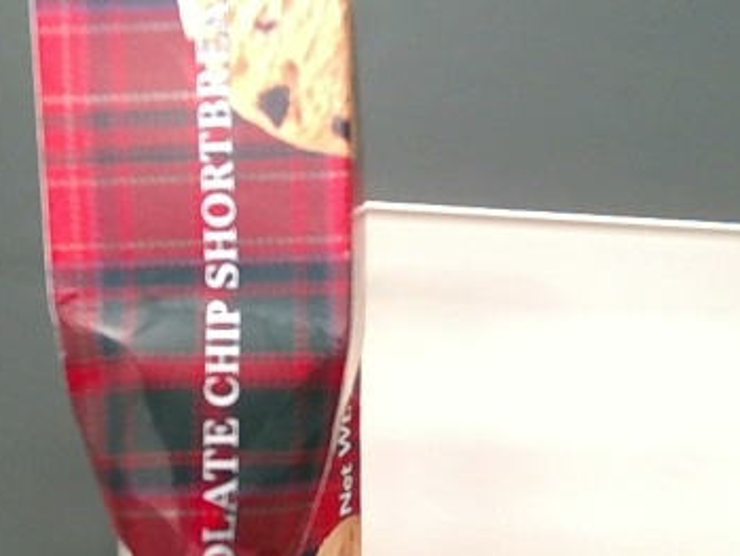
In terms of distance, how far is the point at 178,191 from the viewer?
89mm

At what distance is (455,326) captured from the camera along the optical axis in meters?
0.436

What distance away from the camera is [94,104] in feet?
0.288

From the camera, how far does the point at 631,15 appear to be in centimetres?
42.9

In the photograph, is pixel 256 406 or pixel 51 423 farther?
pixel 51 423

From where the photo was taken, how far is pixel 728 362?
449 millimetres

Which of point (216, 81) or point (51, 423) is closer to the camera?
point (216, 81)

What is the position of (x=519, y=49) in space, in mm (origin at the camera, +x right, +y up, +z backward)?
(73, 113, -426)

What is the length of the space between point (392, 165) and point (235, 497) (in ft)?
1.151

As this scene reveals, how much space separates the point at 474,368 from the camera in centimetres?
43.8

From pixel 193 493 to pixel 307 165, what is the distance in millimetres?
38

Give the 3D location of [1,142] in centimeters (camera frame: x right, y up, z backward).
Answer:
(-19.6, 7.2, -42.9)

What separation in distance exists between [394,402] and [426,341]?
37mm

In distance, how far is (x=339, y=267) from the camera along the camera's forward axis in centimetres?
9.1

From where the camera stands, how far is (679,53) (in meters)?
0.432

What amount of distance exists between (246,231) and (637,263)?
38.3 centimetres

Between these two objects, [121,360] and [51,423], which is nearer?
[121,360]

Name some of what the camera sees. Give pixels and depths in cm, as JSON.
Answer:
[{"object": "red cookie box", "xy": [199, 297], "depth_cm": 8.8}, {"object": "cream tray", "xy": [605, 447], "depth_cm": 44.9}]
